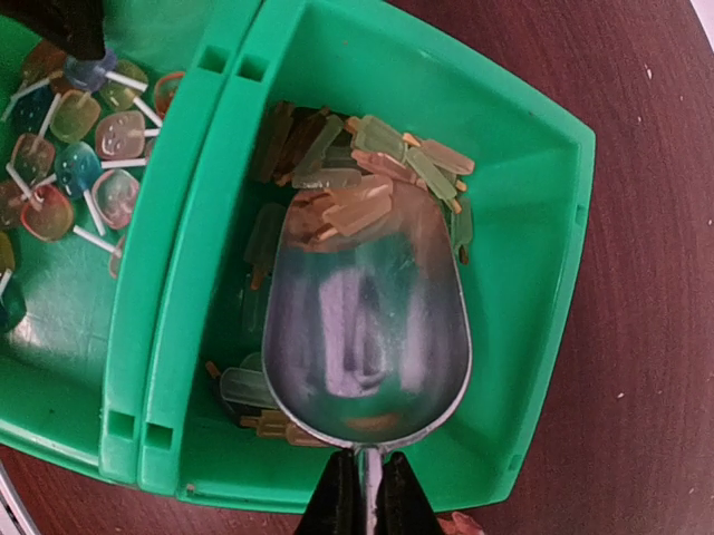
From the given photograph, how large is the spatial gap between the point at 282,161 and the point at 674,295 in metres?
0.28

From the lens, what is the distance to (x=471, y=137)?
0.454 feet

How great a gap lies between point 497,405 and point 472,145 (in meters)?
0.10

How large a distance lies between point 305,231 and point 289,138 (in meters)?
0.04

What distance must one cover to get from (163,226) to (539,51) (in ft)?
0.75

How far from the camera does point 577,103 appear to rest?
0.20 metres

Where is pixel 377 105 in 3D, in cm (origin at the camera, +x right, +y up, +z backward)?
(0.5, 5.7, -12.8)

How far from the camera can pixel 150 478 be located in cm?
7.2

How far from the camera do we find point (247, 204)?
0.15 metres

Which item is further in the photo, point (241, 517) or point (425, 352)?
point (241, 517)

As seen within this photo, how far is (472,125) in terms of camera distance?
0.427ft

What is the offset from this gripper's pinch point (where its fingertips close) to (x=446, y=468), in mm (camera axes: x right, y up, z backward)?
(31, -25, -39)

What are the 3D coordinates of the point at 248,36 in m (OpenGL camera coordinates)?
(-0.027, 0.055, -0.076)

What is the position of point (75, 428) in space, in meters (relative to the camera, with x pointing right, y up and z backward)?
(-0.104, -0.059, -0.100)

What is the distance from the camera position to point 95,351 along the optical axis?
131 mm

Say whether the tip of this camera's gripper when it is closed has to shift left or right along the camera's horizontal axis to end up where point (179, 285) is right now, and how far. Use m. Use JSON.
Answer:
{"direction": "left", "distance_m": 0.040}

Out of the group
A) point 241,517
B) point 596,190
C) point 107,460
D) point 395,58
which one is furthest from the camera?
point 596,190

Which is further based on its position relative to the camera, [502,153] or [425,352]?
[502,153]

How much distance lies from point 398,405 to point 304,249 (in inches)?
2.22

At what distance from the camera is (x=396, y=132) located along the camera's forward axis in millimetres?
140

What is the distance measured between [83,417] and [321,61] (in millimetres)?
154

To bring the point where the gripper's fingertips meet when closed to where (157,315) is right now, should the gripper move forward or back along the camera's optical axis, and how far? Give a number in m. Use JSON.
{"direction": "back", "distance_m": 0.019}

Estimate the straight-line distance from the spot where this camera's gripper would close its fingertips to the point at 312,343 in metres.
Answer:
0.04

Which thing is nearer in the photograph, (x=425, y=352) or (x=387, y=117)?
(x=425, y=352)

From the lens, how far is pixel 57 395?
0.367ft

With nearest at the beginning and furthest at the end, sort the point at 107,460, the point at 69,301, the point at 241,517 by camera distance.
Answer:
the point at 107,460 → the point at 69,301 → the point at 241,517

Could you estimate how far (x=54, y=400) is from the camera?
0.11m
